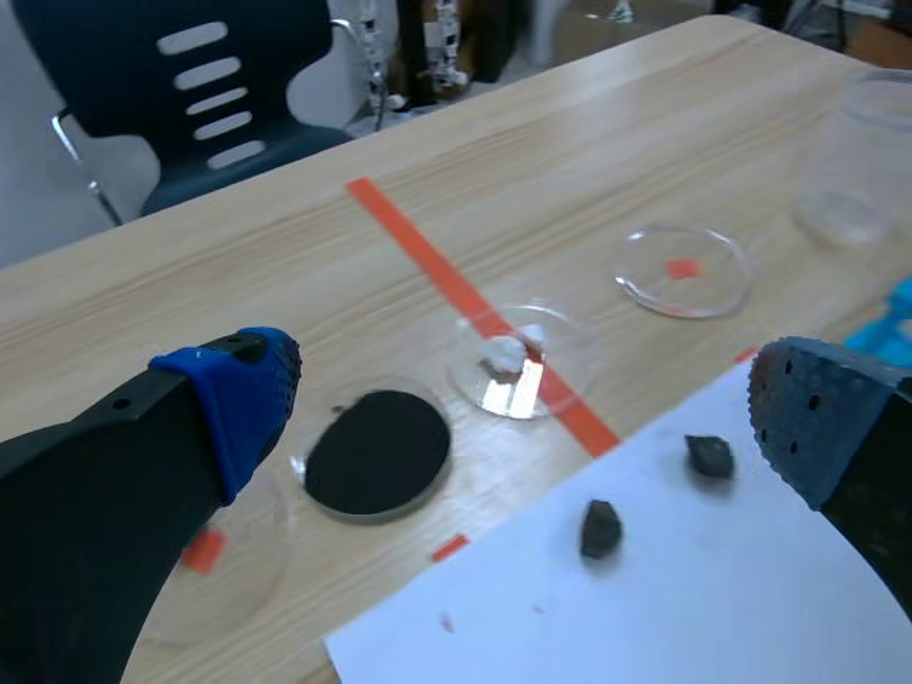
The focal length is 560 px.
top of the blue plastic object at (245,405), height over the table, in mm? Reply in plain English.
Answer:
Its top is 211 mm up.
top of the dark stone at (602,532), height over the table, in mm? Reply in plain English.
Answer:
It reaches 21 mm.
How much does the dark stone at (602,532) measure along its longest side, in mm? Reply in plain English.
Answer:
Maybe 27 mm.
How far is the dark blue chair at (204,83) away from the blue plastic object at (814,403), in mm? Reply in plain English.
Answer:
Looks like 1078 mm.
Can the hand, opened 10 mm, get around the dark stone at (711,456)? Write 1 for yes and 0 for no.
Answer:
0
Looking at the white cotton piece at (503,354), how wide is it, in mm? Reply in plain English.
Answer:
I'd put it at 26 mm.
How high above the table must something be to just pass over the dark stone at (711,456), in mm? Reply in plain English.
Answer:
Its top is 20 mm up.
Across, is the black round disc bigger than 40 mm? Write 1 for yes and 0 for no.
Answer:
1
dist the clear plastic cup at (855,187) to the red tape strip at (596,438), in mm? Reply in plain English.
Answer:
Looks like 281 mm.
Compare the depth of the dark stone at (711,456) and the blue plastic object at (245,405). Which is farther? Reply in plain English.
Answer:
The dark stone is further away.
